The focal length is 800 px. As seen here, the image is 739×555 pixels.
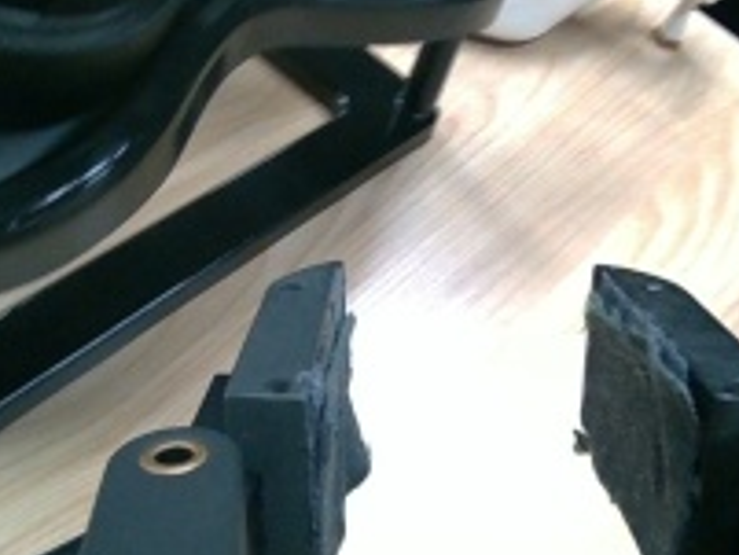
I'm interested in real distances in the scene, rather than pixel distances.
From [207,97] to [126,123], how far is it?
0.031m

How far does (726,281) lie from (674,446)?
0.329 meters

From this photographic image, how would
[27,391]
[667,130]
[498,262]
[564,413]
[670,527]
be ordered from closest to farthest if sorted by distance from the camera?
1. [670,527]
2. [27,391]
3. [564,413]
4. [498,262]
5. [667,130]

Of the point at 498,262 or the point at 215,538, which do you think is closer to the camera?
the point at 215,538

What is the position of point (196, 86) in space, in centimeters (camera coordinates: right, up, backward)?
(-4.3, 4.8, -20.5)

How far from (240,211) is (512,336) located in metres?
0.119

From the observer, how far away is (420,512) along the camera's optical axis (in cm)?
26.6

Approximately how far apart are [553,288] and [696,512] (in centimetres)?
27.3

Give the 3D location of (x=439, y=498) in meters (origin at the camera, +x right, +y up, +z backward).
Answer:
(0.024, -0.076, -0.271)

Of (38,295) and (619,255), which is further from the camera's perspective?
(619,255)

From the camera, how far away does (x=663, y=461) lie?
8.5 cm

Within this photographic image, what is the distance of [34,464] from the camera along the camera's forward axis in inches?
9.54

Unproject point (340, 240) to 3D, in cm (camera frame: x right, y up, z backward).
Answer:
(-1.2, 1.5, -33.1)

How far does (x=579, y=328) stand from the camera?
1.099ft

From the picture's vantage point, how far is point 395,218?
1.136 ft

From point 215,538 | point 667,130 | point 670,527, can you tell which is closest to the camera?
point 215,538

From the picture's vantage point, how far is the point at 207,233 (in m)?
0.301

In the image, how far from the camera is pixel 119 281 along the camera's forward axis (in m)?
0.278

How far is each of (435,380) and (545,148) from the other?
16.0 centimetres

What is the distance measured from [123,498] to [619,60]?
0.466 meters

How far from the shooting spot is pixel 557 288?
1.137 ft

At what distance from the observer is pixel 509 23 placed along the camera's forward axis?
1.416 ft

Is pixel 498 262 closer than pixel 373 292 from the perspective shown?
No
